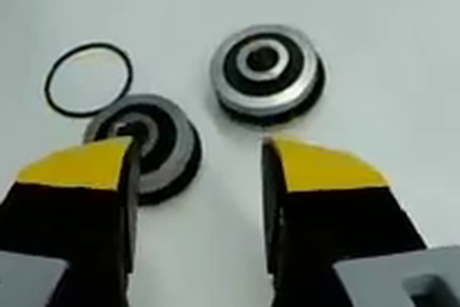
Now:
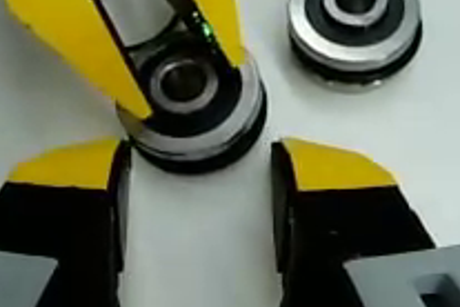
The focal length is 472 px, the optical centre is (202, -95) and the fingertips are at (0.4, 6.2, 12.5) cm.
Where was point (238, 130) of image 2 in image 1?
[176, 167]
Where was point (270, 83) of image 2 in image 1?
[202, 129]
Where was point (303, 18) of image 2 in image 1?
[222, 78]
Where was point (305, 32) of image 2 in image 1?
[225, 89]
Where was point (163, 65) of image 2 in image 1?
[113, 122]
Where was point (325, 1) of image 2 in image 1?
[238, 63]
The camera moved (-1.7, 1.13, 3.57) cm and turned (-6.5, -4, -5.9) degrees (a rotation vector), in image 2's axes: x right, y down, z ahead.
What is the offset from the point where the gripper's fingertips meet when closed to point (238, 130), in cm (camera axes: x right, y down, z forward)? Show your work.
Same point in image 1: (176, 167)
Lens distortion: too large to triangulate
Depth by eye ≈ 11.6 cm
Right of the camera ≈ 1.0 cm
Down from the camera ≈ 6.0 cm
Offset = (right, down, depth) - fingertips = (1.0, 6.0, 11.6) - (0.4, 6.2, 12.5) = (0.6, -0.2, -0.9) cm
If I closed now, would that point be between the fingertips? yes
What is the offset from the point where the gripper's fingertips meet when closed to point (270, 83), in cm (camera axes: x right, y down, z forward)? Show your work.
Same point in image 1: (202, 129)
Lens distortion: too large to triangulate
Depth by eye ≈ 14.1 cm
Right of the camera ≈ 2.1 cm
Down from the camera ≈ 5.6 cm
Offset = (right, down, depth) - fingertips = (2.1, 5.6, 14.1) - (0.4, 6.2, 12.5) = (1.7, -0.6, 1.6) cm
If I closed now, would that point be between the fingertips? no
